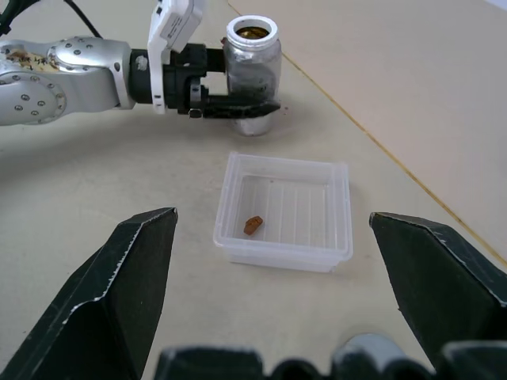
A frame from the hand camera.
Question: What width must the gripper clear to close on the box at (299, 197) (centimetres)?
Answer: 11.2

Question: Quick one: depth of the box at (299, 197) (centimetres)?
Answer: 30.4

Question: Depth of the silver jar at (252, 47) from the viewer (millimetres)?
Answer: 281

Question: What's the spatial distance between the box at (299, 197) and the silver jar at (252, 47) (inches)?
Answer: 5.7

